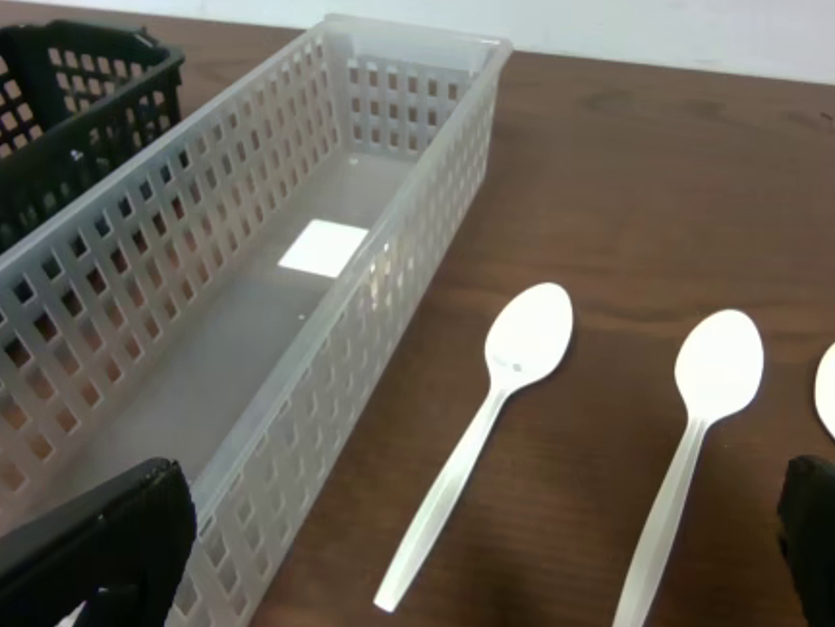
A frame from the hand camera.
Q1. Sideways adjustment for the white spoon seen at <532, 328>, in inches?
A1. right: 1.1

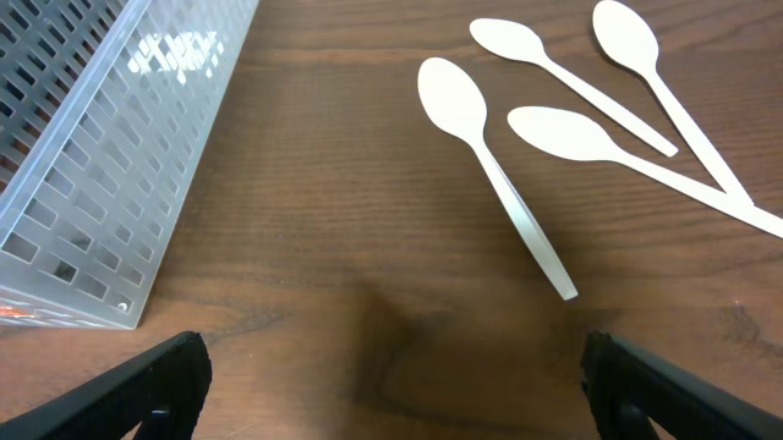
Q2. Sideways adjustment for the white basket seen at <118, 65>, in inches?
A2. left: 4.8

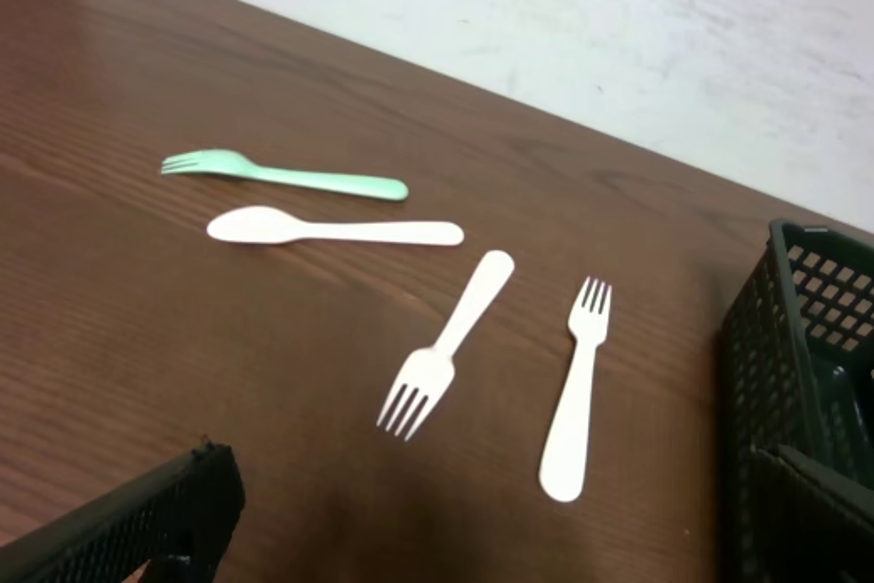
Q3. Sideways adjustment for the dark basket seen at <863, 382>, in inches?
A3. right: 10.2

